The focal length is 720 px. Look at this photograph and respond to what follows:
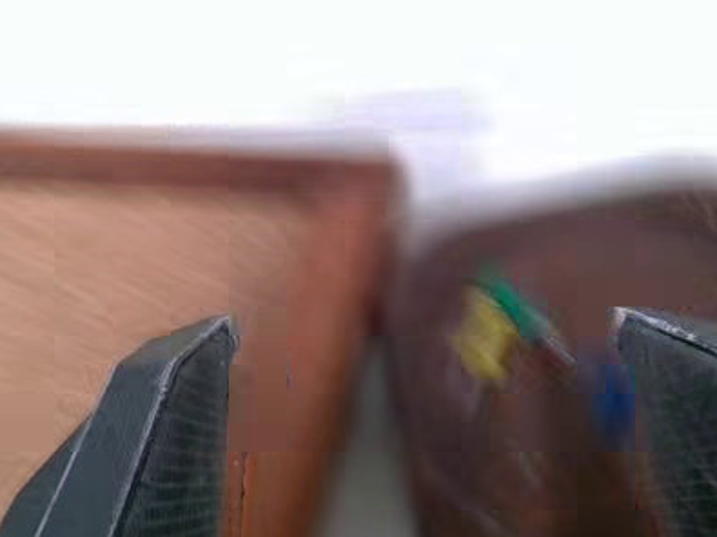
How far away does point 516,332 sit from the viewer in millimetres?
137

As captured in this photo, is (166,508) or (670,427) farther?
(670,427)

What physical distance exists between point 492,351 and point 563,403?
1.6cm

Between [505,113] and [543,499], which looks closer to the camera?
[543,499]

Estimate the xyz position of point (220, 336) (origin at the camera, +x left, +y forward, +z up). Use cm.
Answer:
(1.8, 9.4, -0.9)

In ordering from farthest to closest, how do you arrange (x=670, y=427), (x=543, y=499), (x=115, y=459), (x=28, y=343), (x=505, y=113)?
(x=505, y=113) → (x=28, y=343) → (x=543, y=499) → (x=670, y=427) → (x=115, y=459)

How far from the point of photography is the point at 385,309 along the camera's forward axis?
5.94 inches

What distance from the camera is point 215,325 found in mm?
92

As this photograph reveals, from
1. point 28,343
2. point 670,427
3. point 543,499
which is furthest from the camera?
point 28,343

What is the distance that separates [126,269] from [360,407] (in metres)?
0.07

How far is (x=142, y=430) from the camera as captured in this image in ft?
0.22

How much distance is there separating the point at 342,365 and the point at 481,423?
0.03 metres

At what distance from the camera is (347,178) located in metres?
0.17

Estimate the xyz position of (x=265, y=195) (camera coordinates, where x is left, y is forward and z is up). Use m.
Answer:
(0.023, 0.177, 0.018)

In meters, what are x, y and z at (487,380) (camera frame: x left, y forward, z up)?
(-0.024, 0.131, -0.021)

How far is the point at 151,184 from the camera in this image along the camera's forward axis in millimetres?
185

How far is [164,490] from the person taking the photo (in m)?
0.07

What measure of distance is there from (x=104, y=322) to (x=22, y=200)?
0.175ft

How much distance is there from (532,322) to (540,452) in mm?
27

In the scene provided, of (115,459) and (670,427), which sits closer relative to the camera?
(115,459)

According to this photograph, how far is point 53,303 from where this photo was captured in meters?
0.16

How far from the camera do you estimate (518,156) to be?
18.0 centimetres
